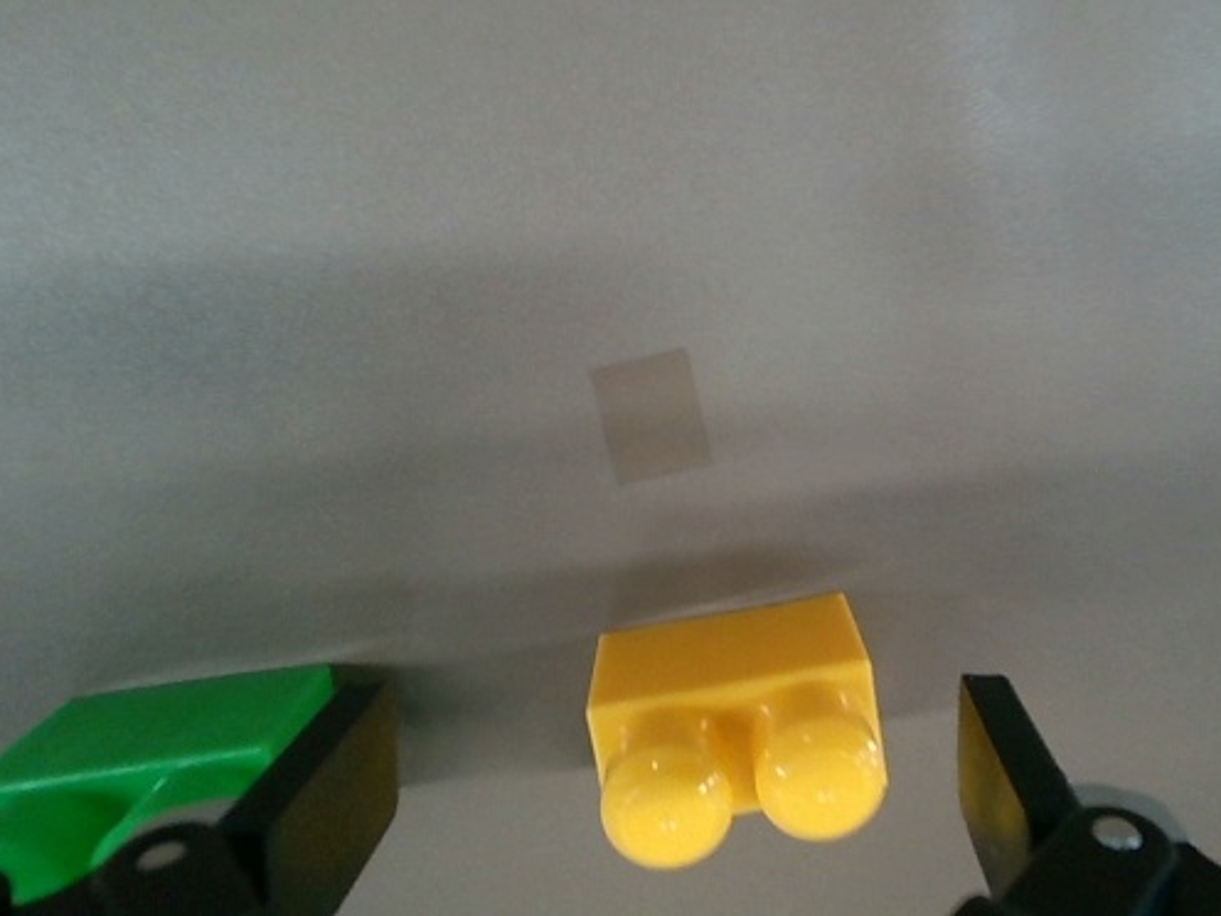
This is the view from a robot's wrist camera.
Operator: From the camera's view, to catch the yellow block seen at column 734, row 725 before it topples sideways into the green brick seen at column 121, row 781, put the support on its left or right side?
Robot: left
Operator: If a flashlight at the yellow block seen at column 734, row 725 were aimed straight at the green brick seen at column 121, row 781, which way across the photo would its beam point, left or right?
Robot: left
